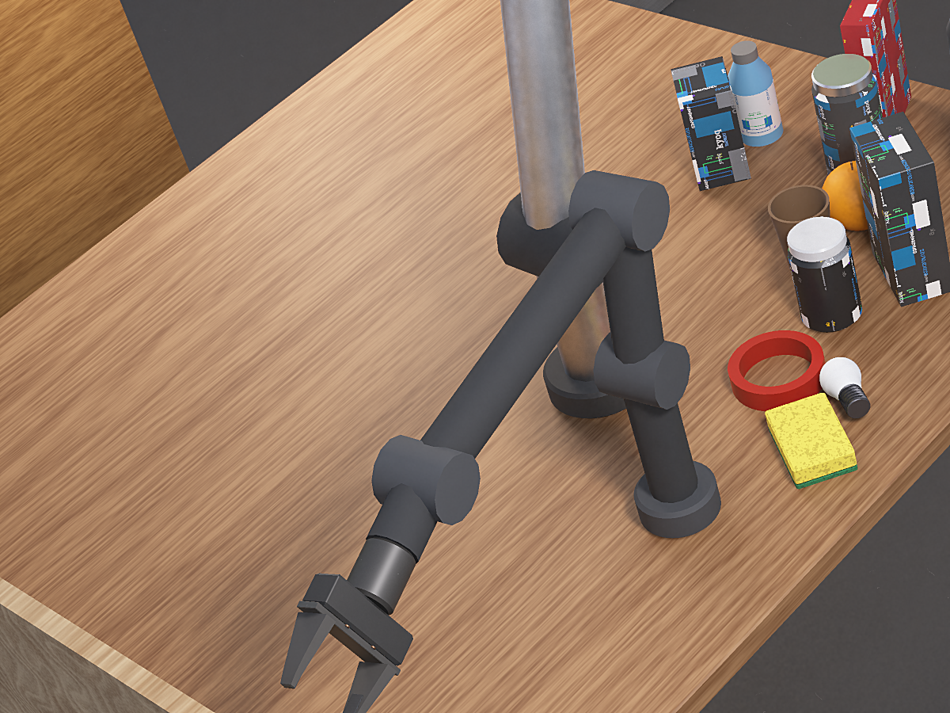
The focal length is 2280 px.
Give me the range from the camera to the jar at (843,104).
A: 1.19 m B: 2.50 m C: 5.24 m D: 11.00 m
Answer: B
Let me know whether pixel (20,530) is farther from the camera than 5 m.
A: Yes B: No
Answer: B
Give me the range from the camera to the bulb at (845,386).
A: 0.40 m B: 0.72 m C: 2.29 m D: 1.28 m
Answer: C
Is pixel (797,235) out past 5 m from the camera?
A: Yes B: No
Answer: B
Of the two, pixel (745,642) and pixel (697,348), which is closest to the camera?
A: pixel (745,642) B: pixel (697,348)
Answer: A
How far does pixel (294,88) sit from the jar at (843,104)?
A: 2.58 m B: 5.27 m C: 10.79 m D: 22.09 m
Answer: A
